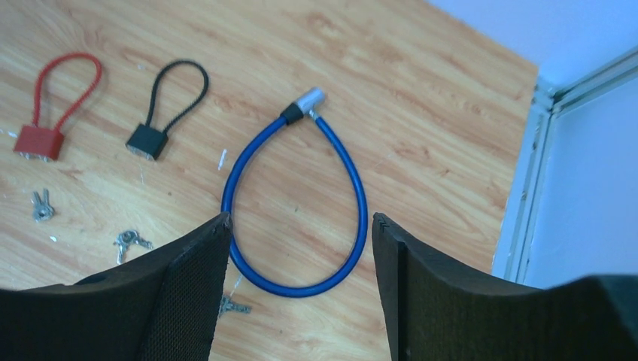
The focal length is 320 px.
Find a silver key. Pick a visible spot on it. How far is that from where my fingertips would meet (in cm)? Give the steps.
Where the fingertips would meet: at (303, 221), depth ~ 14.9 cm
Silver key: at (43, 210), depth ~ 33.0 cm
Forward = object depth - fingertip depth = 33.0 - 14.9 = 18.1 cm
Right of the fingertips ~ -27.5 cm
Down from the fingertips ~ 1.3 cm
Total distance = sqrt(forward**2 + right**2 + down**2) = sqrt(18.1**2 + (-27.5)**2 + 1.3**2) = 32.9 cm
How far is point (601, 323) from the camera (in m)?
0.034
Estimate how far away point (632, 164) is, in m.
0.416
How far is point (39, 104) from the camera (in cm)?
35.0
